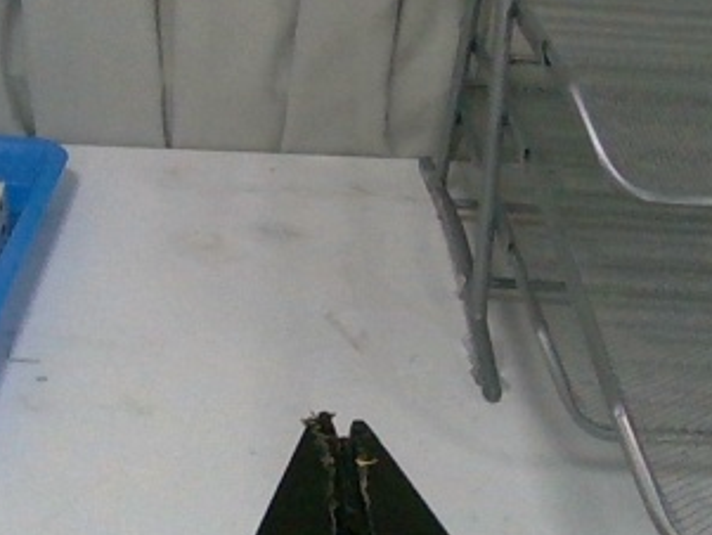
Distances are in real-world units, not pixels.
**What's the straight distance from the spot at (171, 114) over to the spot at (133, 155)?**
about 4.3 cm

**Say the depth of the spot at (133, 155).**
about 72.2 cm

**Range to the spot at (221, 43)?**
about 67.8 cm

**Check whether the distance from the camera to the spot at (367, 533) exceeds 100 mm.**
no

